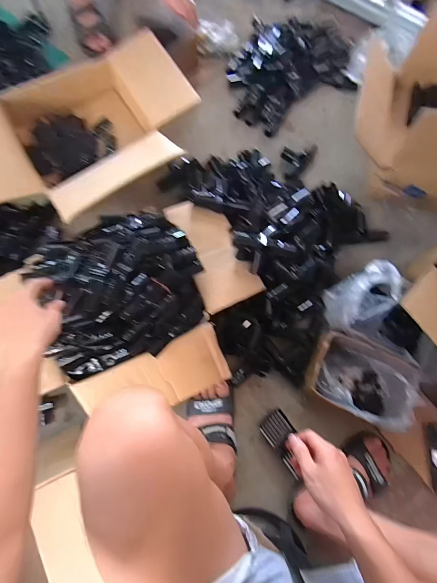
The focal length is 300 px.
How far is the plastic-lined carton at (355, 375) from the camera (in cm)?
67.7
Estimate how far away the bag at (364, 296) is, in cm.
69.5
